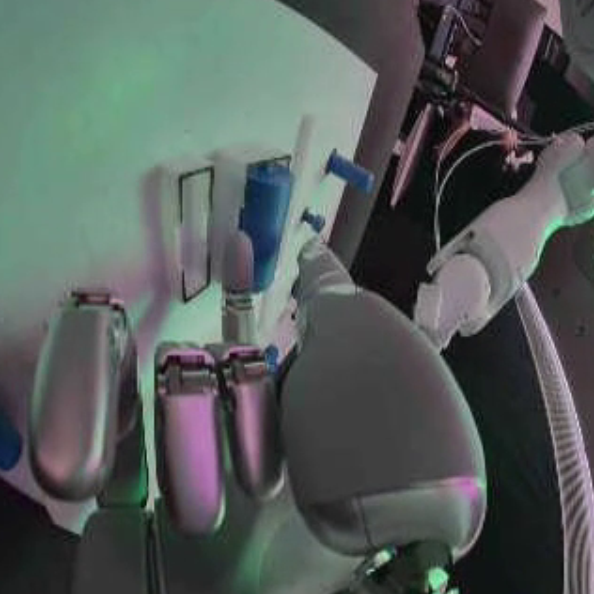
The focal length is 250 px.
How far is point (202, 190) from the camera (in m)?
0.10
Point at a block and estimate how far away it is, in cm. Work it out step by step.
Position in the image: (265, 217)
Opposite edges: (238, 219), (285, 226)
Apparent size = √((285 - 238)² + (226 - 219)²) = 48 px
Physical size ≈ 2.4 cm
Depth = focal length · physical size / apparent size = 250 · 2.4 / 48 = 12.5 cm
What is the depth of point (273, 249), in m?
0.14
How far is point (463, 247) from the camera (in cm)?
30.9
